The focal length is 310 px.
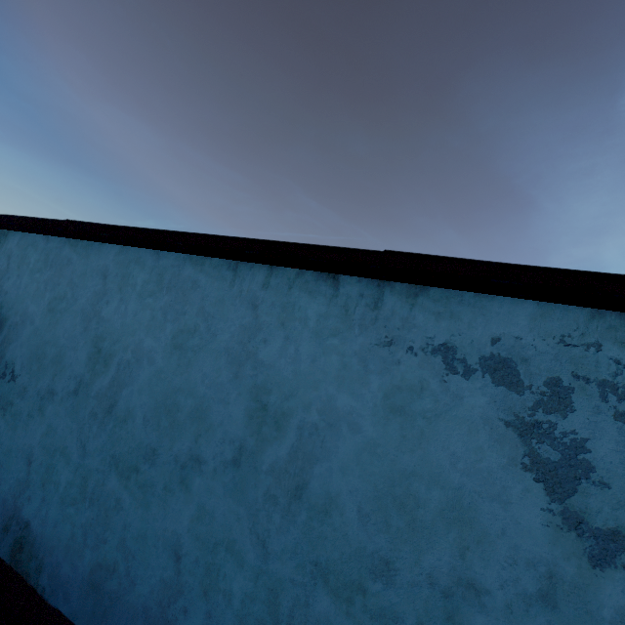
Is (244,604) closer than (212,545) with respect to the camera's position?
Yes

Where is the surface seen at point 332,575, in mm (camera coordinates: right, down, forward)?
(159, 2094, 2486)

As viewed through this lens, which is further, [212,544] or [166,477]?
[166,477]

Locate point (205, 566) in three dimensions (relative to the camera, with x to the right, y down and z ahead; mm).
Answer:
(-972, 2312, 2840)

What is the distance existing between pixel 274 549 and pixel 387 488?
1.12 meters

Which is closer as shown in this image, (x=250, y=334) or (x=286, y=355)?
(x=286, y=355)

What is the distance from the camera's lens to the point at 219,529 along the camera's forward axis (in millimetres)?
2889

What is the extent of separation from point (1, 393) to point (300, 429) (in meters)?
4.60

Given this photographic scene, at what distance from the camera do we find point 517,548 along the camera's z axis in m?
2.16

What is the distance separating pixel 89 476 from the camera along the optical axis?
3549 mm

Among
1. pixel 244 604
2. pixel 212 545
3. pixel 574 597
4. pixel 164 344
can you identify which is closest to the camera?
pixel 574 597

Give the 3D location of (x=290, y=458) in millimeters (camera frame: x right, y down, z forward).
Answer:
(-200, 1328, 2842)

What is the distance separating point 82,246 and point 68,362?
5.83 ft

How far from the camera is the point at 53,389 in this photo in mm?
4121

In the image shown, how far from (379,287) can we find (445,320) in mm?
663

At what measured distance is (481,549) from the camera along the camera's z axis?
7.29ft

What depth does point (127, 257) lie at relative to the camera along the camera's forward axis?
170 inches

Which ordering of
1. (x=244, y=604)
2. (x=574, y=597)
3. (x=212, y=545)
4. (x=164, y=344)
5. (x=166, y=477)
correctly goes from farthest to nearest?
(x=164, y=344), (x=166, y=477), (x=212, y=545), (x=244, y=604), (x=574, y=597)

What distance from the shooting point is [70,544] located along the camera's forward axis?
3391mm

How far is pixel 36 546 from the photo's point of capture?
3.54 m

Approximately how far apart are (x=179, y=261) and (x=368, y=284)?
245 centimetres

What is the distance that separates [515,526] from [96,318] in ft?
16.3

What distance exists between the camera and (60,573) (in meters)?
3.34
